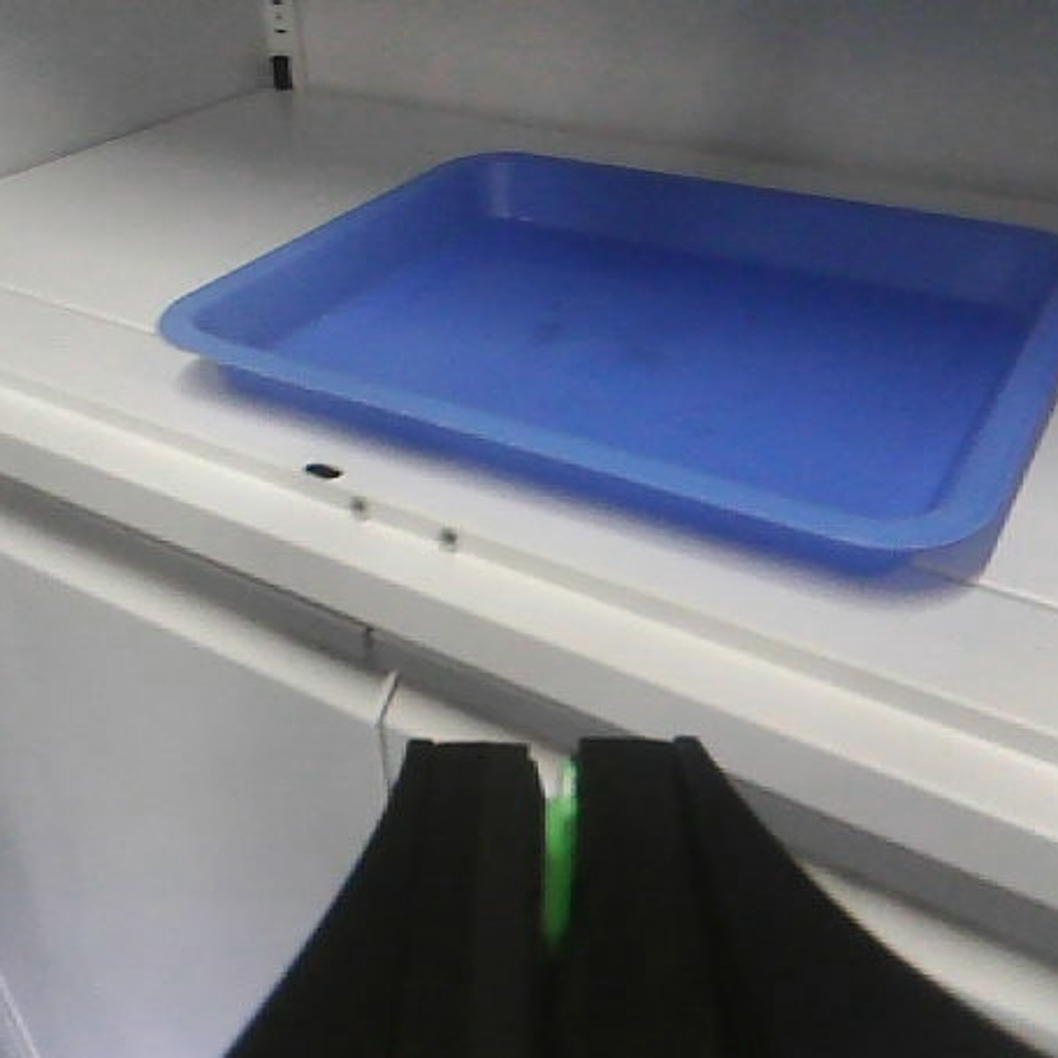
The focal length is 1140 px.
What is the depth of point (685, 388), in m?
0.46
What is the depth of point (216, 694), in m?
0.47
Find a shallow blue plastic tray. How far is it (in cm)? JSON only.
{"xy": [817, 377], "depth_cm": 46.6}
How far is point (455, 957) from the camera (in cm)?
8.1
